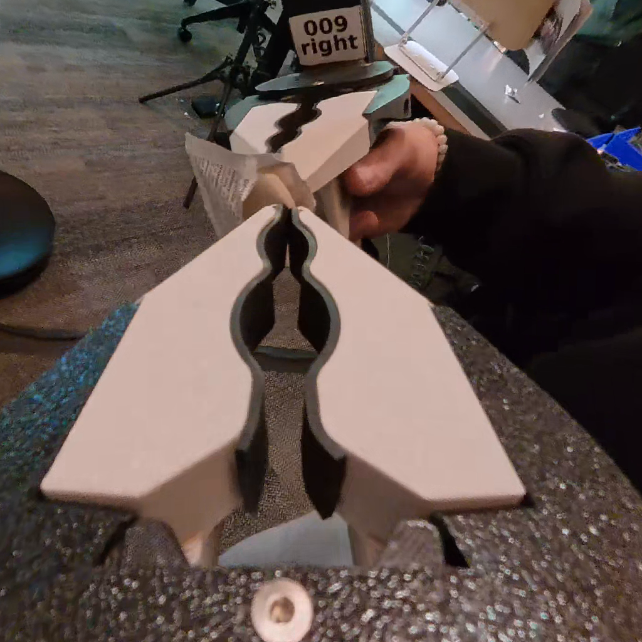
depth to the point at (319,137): 18 cm
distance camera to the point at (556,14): 102 cm
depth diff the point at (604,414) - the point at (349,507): 24 cm
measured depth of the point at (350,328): 9 cm
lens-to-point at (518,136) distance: 34 cm
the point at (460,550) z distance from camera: 6 cm
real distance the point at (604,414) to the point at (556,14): 105 cm
